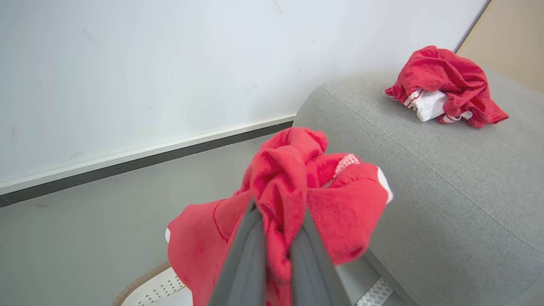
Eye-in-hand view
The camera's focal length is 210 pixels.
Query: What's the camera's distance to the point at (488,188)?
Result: 31.2 centimeters.
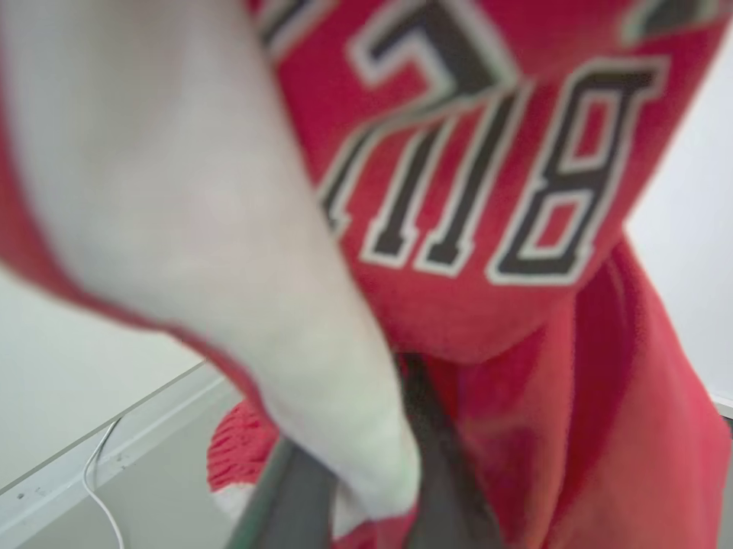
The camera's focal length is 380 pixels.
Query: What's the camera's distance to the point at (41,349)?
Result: 55.0 centimeters.
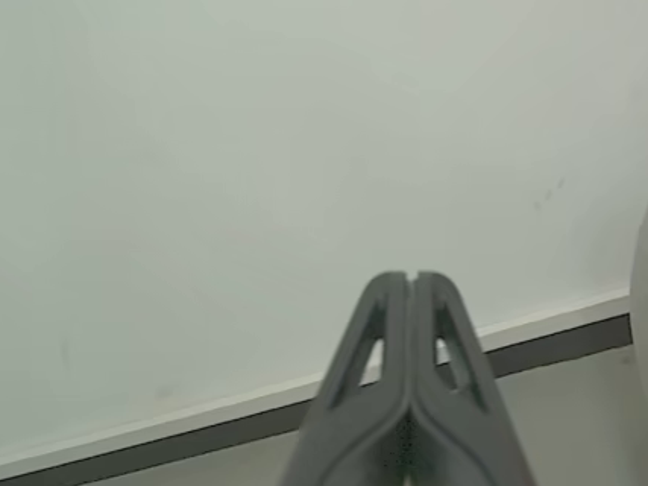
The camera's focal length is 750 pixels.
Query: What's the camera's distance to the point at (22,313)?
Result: 85.8 centimeters.
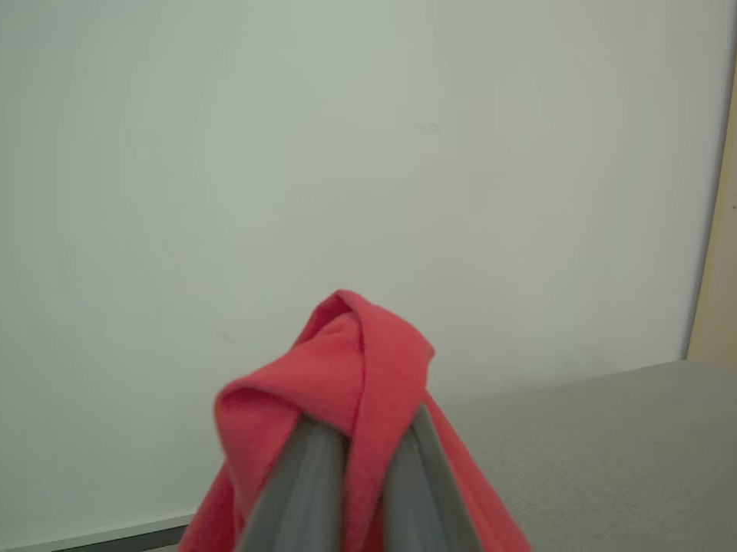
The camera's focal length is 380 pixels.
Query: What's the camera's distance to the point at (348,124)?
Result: 70.8 centimeters.
